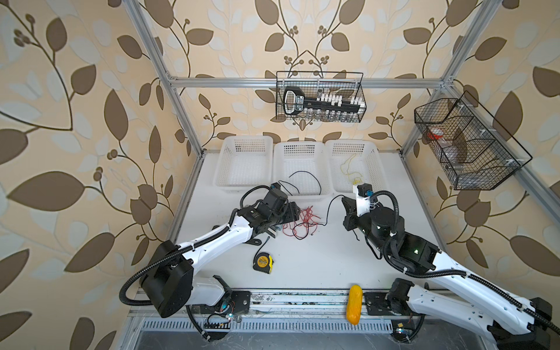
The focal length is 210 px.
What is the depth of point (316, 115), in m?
0.895
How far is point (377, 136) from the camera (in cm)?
117.7
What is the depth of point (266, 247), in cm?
90.5
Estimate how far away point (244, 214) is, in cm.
59.5
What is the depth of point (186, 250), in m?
0.449
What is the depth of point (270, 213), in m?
0.629
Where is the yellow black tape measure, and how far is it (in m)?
(263, 262), 0.813 m
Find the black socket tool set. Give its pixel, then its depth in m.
(295, 102), 0.856 m
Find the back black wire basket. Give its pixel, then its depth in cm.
(301, 96), 83.4 cm
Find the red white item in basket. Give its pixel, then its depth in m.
(435, 134), 0.821 m
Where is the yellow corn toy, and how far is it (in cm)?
(355, 297), 73.4 cm
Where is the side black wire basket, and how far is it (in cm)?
(460, 134), 81.2 cm
